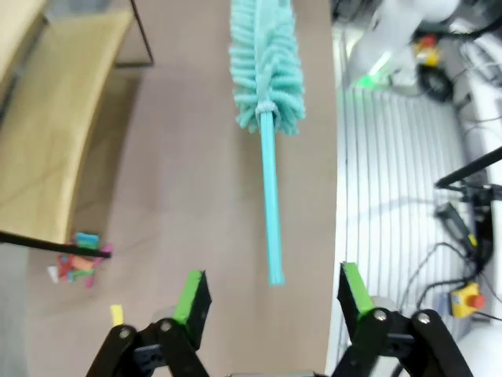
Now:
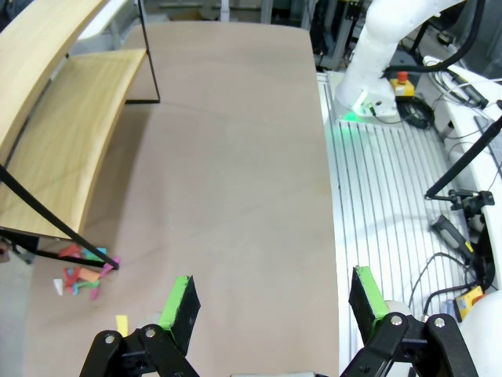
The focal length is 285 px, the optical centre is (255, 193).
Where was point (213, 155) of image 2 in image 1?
[211, 130]
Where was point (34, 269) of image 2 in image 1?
[29, 256]
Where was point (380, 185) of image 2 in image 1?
[390, 163]
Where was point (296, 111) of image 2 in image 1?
[306, 80]
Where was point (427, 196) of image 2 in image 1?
[437, 185]
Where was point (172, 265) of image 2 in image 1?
[165, 254]
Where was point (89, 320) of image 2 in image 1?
[86, 309]
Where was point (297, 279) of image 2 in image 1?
[293, 273]
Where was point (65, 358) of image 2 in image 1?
[65, 344]
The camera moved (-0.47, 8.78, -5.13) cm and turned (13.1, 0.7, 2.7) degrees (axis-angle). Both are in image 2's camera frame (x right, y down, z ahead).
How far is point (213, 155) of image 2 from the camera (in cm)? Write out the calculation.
Match in image 1: (211, 130)
Lens distortion: small
Without the rotation = (211, 130) rotated by (-13.1, -0.7, -2.7) degrees = (207, 198)
Shift in y = 198 - 155 = 43 px
Pixels from centre = 198 - 193 = 5 px
Depth = (focal length * move down - pixels from centre * move ahead) / shift = (285 * 8.78 - 5 * (-5.13)) / 43 = (2502.3 - (-25.65)) / 43 = 2527.95 / 43 = 58.8 cm
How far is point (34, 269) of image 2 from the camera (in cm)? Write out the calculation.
Match in image 1: (29, 256)
Lens distortion: too large to triangulate
Depth ~ 43.5 cm
